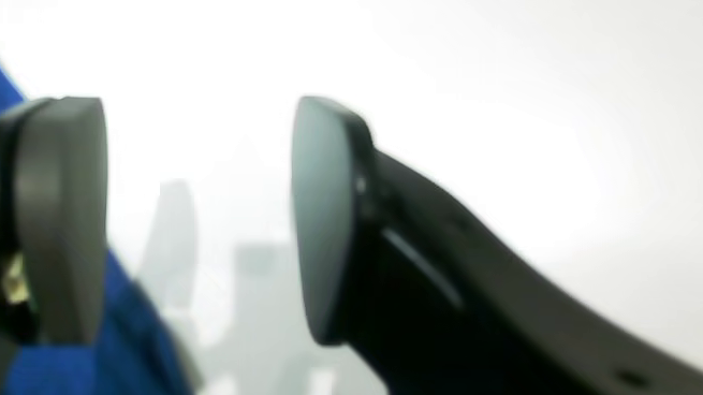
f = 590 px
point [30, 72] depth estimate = 22.1 cm.
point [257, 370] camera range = 19.7 cm.
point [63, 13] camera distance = 22.1 cm.
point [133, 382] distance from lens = 20.0 cm.
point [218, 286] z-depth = 20.0 cm.
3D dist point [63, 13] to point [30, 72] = 2.8 cm.
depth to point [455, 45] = 19.7 cm.
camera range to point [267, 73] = 20.5 cm.
